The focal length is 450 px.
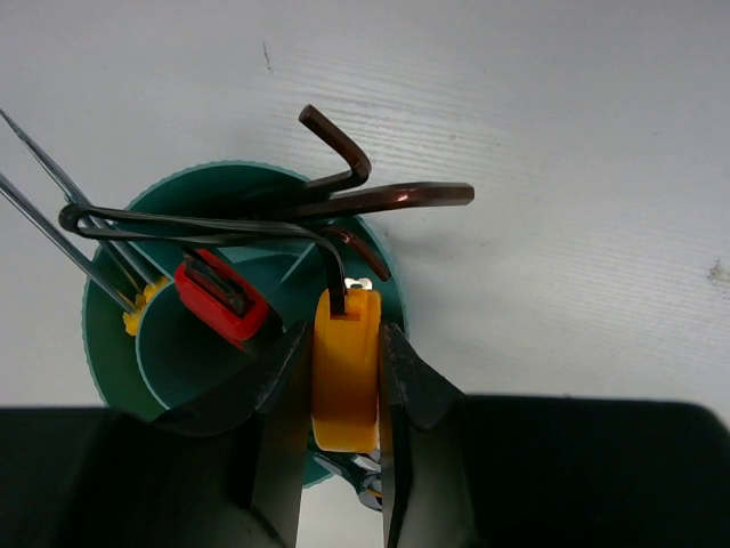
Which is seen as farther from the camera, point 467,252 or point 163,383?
point 467,252

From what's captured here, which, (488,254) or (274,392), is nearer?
(274,392)

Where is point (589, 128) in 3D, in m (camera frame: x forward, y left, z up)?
(0.247, -0.128, 0.085)

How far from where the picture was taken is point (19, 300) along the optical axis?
30.9cm

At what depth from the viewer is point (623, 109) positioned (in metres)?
0.244

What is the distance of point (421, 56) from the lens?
25.4 cm

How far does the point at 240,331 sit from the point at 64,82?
26.5cm

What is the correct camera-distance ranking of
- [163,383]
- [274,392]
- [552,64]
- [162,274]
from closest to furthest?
[274,392], [163,383], [162,274], [552,64]

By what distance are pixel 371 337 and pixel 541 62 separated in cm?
20.4

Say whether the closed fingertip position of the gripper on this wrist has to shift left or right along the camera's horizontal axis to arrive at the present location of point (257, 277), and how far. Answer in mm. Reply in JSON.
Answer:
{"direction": "left", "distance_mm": 37}

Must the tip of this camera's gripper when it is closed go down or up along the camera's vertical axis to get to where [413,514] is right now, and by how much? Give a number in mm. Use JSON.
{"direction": "down", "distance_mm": 18}

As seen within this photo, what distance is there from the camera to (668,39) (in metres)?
0.237

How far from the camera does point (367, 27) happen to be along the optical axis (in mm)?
256

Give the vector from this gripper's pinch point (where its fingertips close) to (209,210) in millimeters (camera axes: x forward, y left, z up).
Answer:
(44, 60, 47)

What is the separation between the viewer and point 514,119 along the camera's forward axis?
0.252m

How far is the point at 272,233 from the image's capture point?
5.37 inches

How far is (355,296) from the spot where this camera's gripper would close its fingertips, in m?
0.018

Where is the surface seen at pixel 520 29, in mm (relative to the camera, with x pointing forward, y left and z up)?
(246, -89, 140)

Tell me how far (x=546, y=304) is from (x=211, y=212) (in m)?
0.193

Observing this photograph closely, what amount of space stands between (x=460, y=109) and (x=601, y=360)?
16.9 cm

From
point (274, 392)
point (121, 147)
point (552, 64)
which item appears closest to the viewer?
point (274, 392)

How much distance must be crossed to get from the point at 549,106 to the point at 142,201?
217 millimetres

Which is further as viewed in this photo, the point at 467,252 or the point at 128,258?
the point at 467,252

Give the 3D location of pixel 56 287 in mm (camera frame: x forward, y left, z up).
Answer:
(304, 209, -4)

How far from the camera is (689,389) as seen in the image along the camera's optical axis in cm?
25.7

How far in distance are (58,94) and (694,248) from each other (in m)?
0.399

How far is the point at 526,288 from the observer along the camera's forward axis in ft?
0.861
